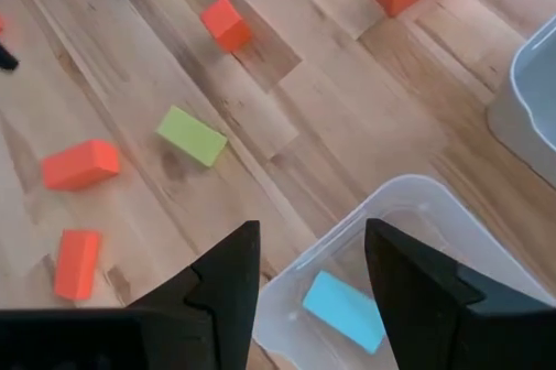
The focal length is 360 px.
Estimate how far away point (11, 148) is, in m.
0.387
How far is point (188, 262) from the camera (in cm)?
31.5
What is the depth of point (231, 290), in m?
0.069
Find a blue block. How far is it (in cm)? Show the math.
Pixel: (342, 311)
Edges: (335, 328), (360, 292)
Apparent size = √((360 − 335)² + (328 − 292)²) = 44 px
Real size ≈ 3.2 cm
Depth = focal length × real size / apparent size = 360 × 3.2 / 44 = 26.2 cm
